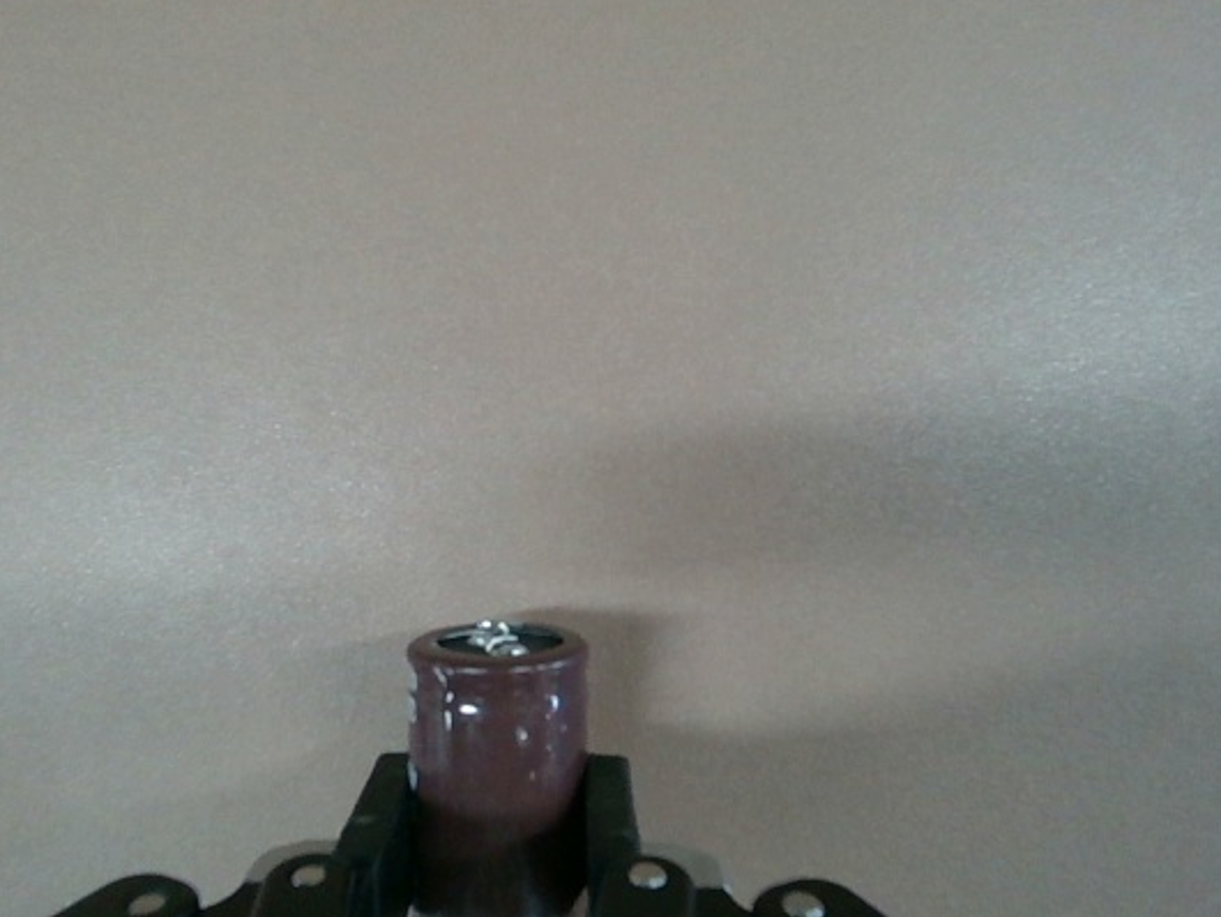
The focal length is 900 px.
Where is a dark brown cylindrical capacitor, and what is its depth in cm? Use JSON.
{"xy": [498, 696], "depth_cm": 12.9}
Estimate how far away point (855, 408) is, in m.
0.18
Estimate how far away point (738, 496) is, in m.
0.18
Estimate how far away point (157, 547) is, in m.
0.19
